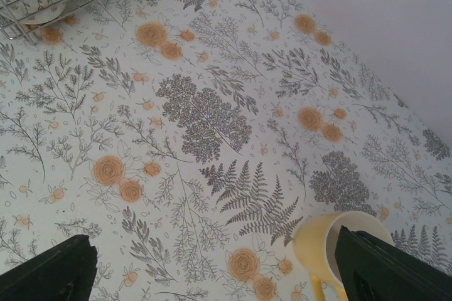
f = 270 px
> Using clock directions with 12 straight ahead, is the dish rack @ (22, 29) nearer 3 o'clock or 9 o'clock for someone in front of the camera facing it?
3 o'clock.
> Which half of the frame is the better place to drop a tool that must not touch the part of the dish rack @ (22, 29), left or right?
Right.
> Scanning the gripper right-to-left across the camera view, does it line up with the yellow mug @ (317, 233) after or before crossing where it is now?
Before.
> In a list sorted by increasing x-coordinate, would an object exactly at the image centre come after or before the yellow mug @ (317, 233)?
Before.
